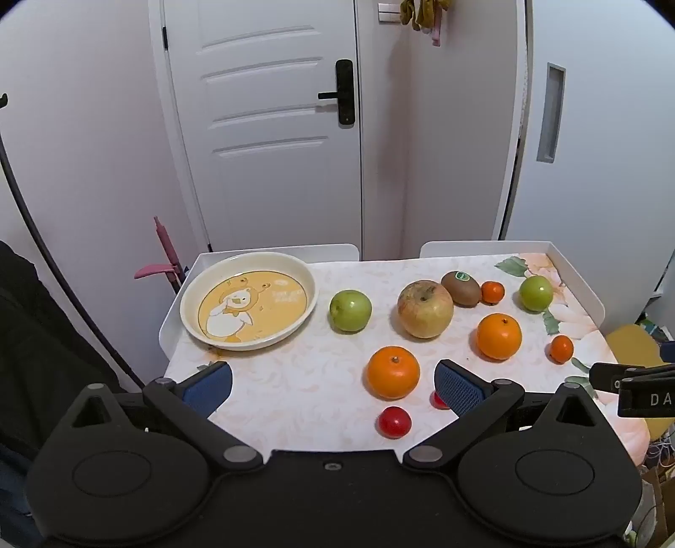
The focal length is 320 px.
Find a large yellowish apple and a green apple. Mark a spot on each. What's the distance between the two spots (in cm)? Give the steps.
Large yellowish apple: at (425, 307), depth ≈ 36.5 cm
Green apple: at (350, 309), depth ≈ 39.1 cm
Difference across the image ≈ 8.8 cm
Depth difference = 39.1 − 36.5 = 2.6 cm
Total distance = √(difference across the image² + depth difference²) = √(8.8² + 2.6²) = 9.2 cm
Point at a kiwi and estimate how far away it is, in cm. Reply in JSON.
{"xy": [463, 288], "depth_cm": 42.6}
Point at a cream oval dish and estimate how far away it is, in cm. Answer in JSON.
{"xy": [247, 301], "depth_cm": 46.0}
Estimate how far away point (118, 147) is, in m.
0.794
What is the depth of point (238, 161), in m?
1.231
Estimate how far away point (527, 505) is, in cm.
4.0
